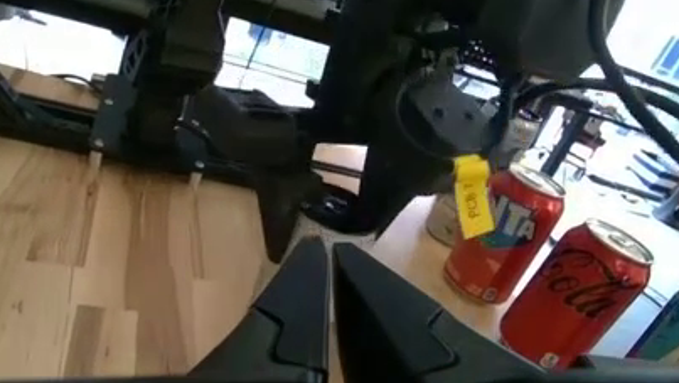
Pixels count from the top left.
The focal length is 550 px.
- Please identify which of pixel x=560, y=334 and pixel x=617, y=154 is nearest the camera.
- pixel x=560, y=334
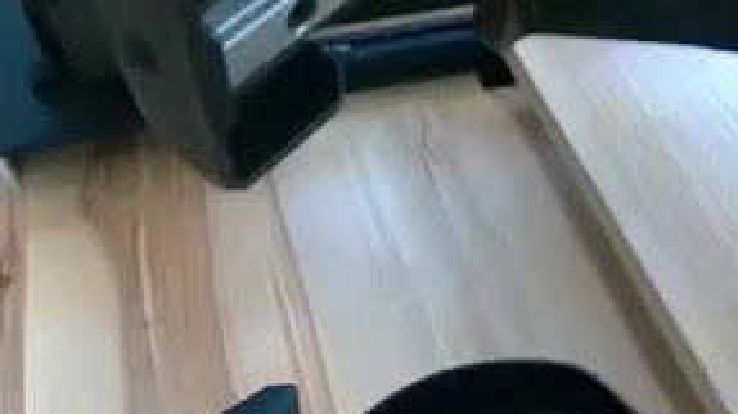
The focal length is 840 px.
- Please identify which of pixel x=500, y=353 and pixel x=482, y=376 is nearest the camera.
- pixel x=482, y=376
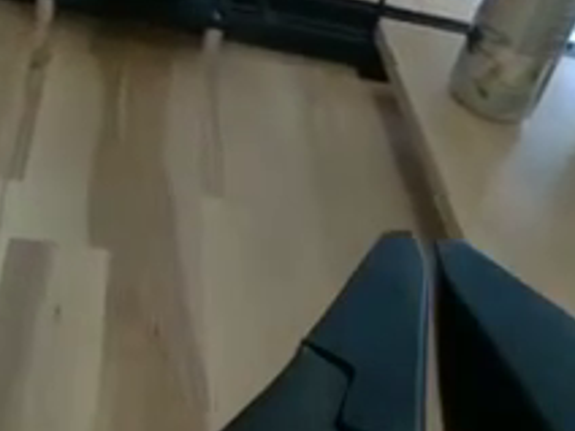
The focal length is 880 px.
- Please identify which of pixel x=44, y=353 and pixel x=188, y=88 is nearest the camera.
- pixel x=44, y=353
